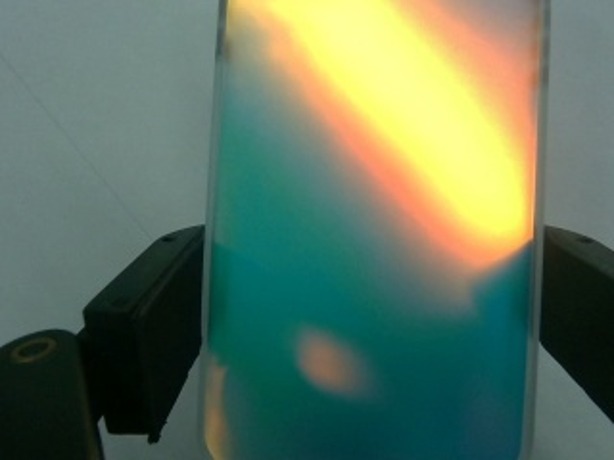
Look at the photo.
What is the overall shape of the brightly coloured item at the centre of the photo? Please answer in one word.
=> Rectangular
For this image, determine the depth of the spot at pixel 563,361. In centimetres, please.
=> 7.8 cm
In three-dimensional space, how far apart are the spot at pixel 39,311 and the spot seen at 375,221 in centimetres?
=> 14.0 cm
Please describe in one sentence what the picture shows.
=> A rectangular item with a blurred pattern of teal, yellow and orange and a pale translucent edge is seen between two black gripper fingers against a plain grey background.
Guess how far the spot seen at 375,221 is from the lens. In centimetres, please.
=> 7.8 cm
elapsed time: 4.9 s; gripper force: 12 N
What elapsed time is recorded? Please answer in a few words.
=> 4.9 s
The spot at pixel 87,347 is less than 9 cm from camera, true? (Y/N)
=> Y
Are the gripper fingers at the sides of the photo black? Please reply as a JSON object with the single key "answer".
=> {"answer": "yes"}
